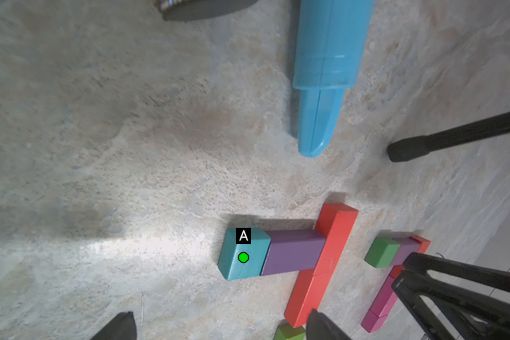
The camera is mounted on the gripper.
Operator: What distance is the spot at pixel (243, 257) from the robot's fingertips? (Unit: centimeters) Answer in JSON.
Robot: {"value_cm": 5.1}
